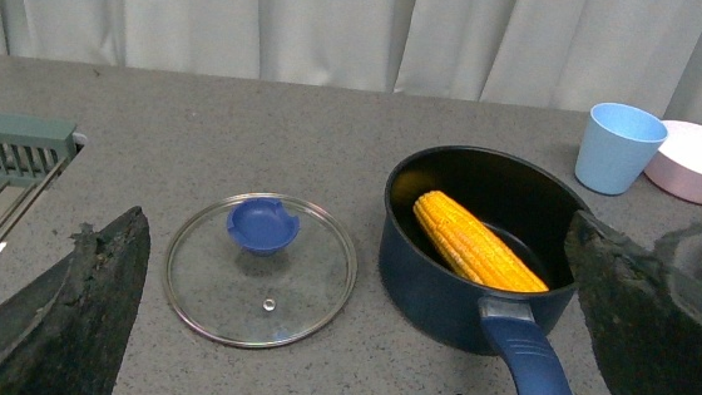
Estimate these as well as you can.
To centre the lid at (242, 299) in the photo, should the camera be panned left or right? Left
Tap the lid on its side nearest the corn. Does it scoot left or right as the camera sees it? Left
